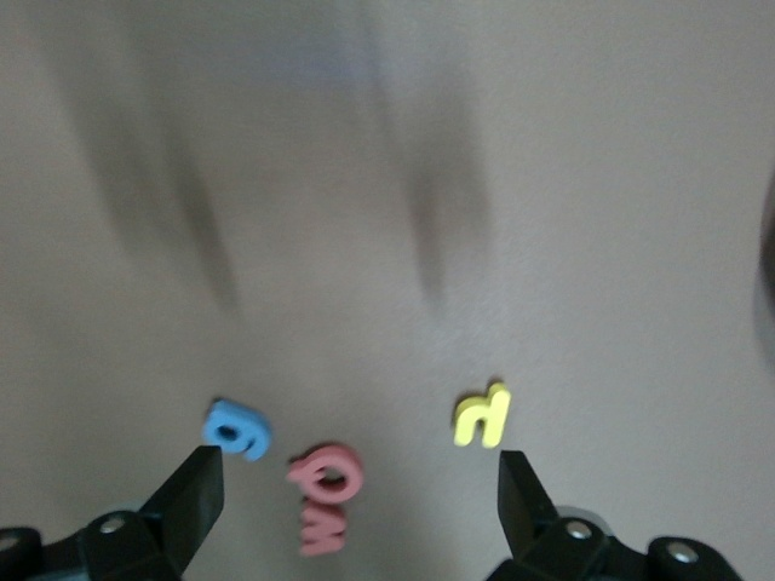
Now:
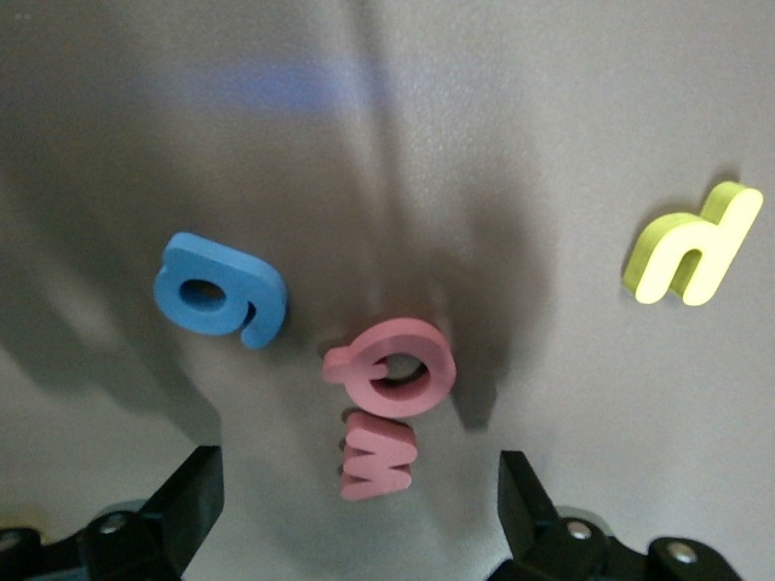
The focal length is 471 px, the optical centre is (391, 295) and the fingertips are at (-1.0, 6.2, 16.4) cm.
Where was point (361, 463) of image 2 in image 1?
[311, 531]
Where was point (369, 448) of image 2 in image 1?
[316, 521]
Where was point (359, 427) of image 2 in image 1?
[309, 508]
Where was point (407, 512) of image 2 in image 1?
[340, 566]
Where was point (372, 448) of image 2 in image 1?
[317, 522]
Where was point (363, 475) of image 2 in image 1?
[313, 539]
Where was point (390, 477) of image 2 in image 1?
[329, 541]
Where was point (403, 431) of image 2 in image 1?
[336, 512]
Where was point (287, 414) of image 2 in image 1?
[267, 500]
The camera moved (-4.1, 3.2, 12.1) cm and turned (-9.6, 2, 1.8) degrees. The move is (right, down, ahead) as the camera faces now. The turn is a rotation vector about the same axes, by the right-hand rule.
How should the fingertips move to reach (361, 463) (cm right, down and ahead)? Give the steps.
In image 1: (311, 531)
Lens distortion: small
Without the rotation = (311, 531) rotated by (9.6, -2, -1.8) degrees = (306, 443)
Parallax in x = 306 − 361 = -55 px
Pixels from centre = 306 − 391 = -85 px
Depth = (focal length × move right − pixels from centre × move ahead) ÷ parallax = (471 × (-4.1) − (-85) × 12.1) ÷ (-55) = (-1931.1 − (-1028.5)) ÷ (-55) = -902.6 ÷ (-55) = 16.4 cm
Right of the camera = (x − centre x) × depth ÷ focal length = (361 − 391) × 16.4 ÷ 471 = -1.0 cm
Down from the camera = (y − centre y) × depth ÷ focal length = (463 − 295) × 16.4 ÷ 471 = 5.8 cm
Offset = (right, down, depth) − fingertips = (-1.0, 5.8, 16.4) − (-1.0, 6.2, 16.4) = (0.0, -0.4, 0.0) cm
Between the fingers? yes
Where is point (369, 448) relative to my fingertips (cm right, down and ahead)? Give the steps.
In image 1: (316, 521)
Lens distortion: small
Without the rotation = (316, 521) rotated by (9.6, -2, -1.8) degrees = (310, 434)
Parallax in x = 310 − 369 = -59 px
Pixels from centre = 310 − 391 = -81 px
Depth = (focal length × move right − pixels from centre × move ahead) ÷ parallax = (471 × (-4.1) − (-81) × 12.1) ÷ (-59) = (-1931.1 − (-980.1)) ÷ (-59) = -951 ÷ (-59) = 16.1 cm
Right of the camera = (x − centre x) × depth ÷ focal length = (369 − 391) × 16.1 ÷ 471 = -0.8 cm
Down from the camera = (y − centre y) × depth ÷ focal length = (448 − 295) × 16.1 ÷ 471 = 5.2 cm
Offset = (right, down, depth) − fingertips = (-0.8, 5.2, 16.1) − (-1.0, 6.2, 16.4) = (0.2, -1.0, -0.3) cm
Between the fingers? yes
